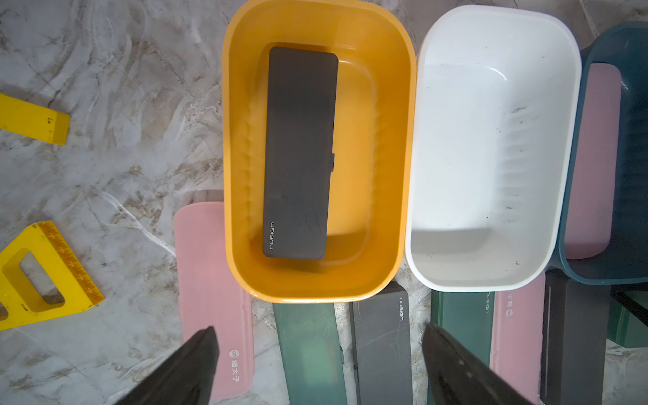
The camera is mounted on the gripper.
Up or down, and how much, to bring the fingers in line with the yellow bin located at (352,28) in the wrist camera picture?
Nudge it 13.3 centimetres up.
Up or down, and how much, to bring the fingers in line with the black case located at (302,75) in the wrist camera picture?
Nudge it 9.8 centimetres up.
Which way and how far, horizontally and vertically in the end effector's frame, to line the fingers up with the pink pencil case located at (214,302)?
The sideways and vertical offset from the gripper's axis to the pink pencil case located at (214,302) is 12.0 centimetres to the left and 11.6 centimetres down.
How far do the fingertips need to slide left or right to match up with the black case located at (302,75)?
It's 1.7 centimetres to the left.
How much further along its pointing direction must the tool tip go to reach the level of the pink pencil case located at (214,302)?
Roughly 12.3 centimetres.
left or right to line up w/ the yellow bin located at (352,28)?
My answer: right.
